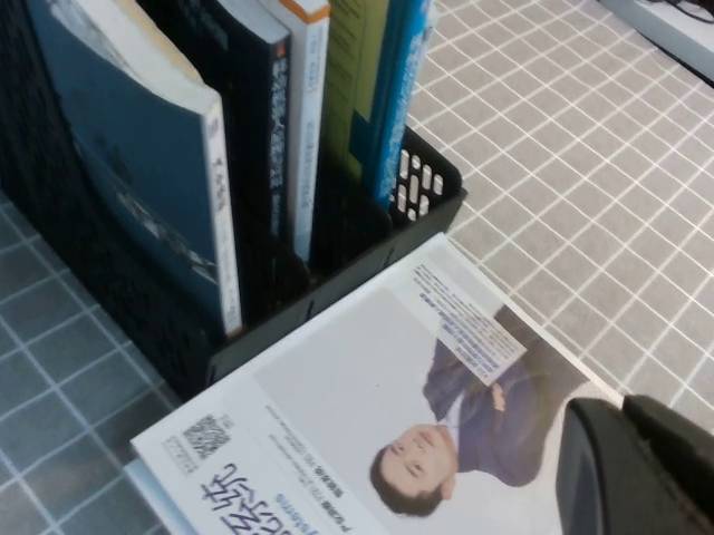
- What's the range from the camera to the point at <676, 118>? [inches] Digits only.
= 32.6
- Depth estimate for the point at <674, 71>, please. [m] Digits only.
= 0.897
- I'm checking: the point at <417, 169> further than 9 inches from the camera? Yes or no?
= yes
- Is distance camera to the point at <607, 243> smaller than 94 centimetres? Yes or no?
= yes
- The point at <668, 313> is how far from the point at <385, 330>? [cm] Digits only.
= 29.7
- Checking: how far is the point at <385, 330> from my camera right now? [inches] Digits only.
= 19.0
